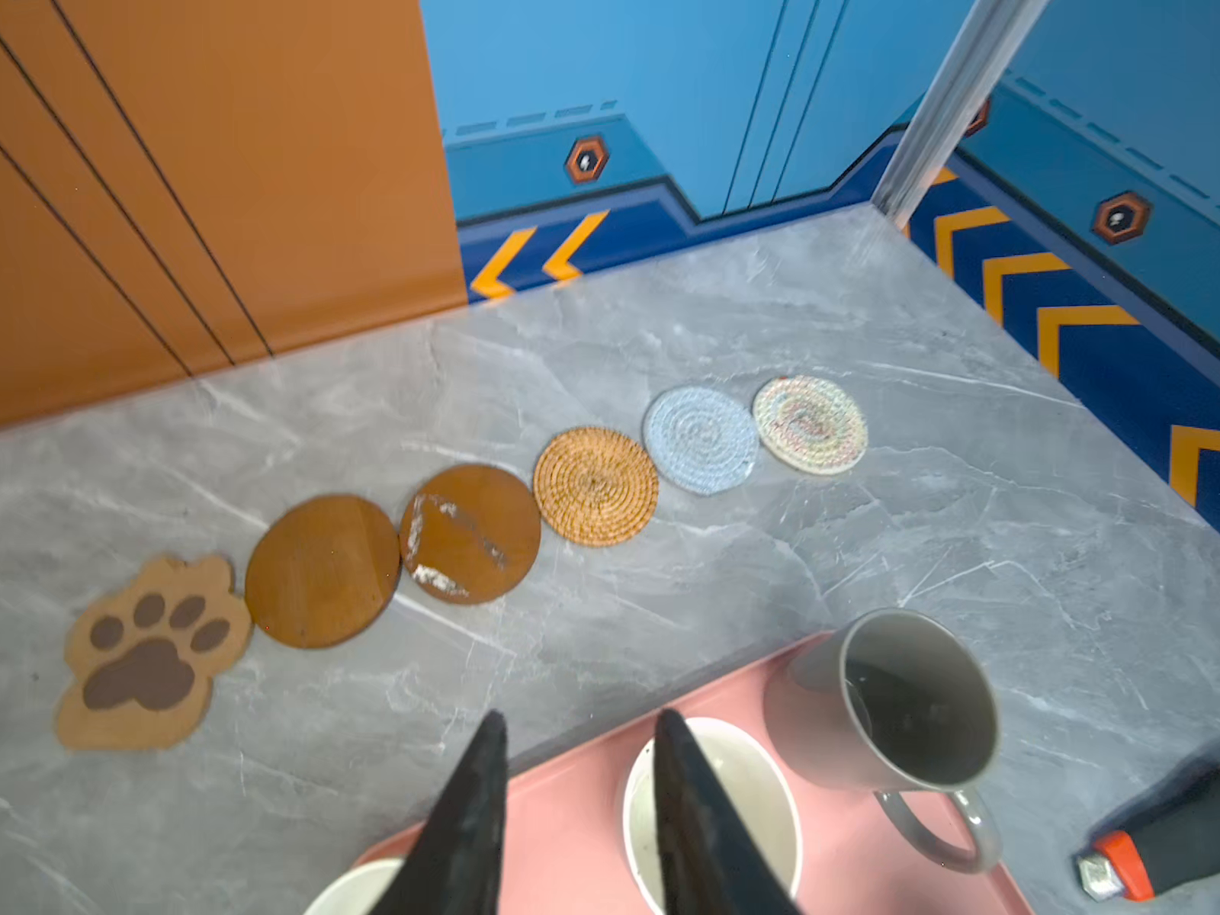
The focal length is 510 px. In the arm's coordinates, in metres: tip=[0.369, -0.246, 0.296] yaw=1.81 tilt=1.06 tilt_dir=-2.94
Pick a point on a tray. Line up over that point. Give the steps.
Tray: at (566, 871)
Where the gripper would land: (542, 800)
Offset right in the image ≈ 0.015 m
Offset up in the image ≈ -0.034 m
Image right, in the arm's axes = (cos(yaw), sin(yaw)) = (cos(1.81), sin(1.81)) = (-0.237, 0.972)
Image up, in the arm's axes = (-sin(yaw), cos(yaw)) = (-0.972, -0.237)
Move = offset right · image right + offset up · image up = 0.015 · (-0.237, 0.972) + (-0.034) · (-0.972, -0.237) = (0.029, 0.023) m
Goal = tip + move = (0.369, -0.246) + (0.029, 0.023) = (0.398, -0.223) m
Length of the move = √(0.029² + 0.023²) = 0.037 m
Already lined up (within 0.02 m)? 0.037 ≥ 0.02, so no
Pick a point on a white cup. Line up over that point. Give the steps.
White cup: at (749, 776)
Where the gripper would land: (542, 800)
Offset right in the image ≈ 0.104 m
Offset up in the image ≈ 0.007 m
Image right, in the arm's axes = (cos(yaw), sin(yaw)) = (cos(1.81), sin(1.81)) = (-0.237, 0.972)
Image up, in the arm's axes = (-sin(yaw), cos(yaw)) = (-0.972, -0.237)
Move = offset right · image right + offset up · image up = 0.104 · (-0.237, 0.972) + 0.007 · (-0.972, -0.237) = (-0.031, 0.099) m
Goal = tip + move = (0.369, -0.246) + (-0.031, 0.099) = (0.338, -0.147) m
Length of the move = √((-0.031)² + 0.099²) = 0.104 m
Already lined up (within 0.02 m)? 0.104 ≥ 0.02, so no
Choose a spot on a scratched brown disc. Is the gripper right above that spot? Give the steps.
Scratched brown disc: at (470, 522)
Where the gripper would land: (542, 800)
Offset right in the image ≈ -0.064 m
Offset up in the image ≈ 0.173 m
Image right, in the arm's axes = (cos(yaw), sin(yaw)) = (cos(1.81), sin(1.81)) = (-0.237, 0.972)
Image up, in the arm's axes = (-sin(yaw), cos(yaw)) = (-0.972, -0.237)
Move = offset right · image right + offset up · image up = -0.064 · (-0.237, 0.972) + 0.173 · (-0.972, -0.237) = (-0.153, -0.103) m
Goal = tip + move = (0.369, -0.246) + (-0.153, -0.103) = (0.216, -0.349) m
Length of the move = √((-0.153)² + (-0.103)²) = 0.184 m
Lined up (within 0.02 m)? 0.184 ≥ 0.02, so no
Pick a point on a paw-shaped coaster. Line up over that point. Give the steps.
Paw-shaped coaster: at (150, 643)
Where the gripper would land: (542, 800)
Offset right in the image ≈ -0.272 m
Offset up in the image ≈ 0.086 m
Image right, in the arm's axes = (cos(yaw), sin(yaw)) = (cos(1.81), sin(1.81)) = (-0.237, 0.972)
Image up, in the arm's axes = (-sin(yaw), cos(yaw)) = (-0.972, -0.237)
Move = offset right · image right + offset up · image up = -0.272 · (-0.237, 0.972) + 0.086 · (-0.972, -0.237) = (-0.019, -0.285) m
Goal = tip + move = (0.369, -0.246) + (-0.019, -0.285) = (0.350, -0.531) m
Length of the move = √((-0.019)² + (-0.285)²) = 0.286 m
Already lined up (within 0.02 m)? 0.286 ≥ 0.02, so no
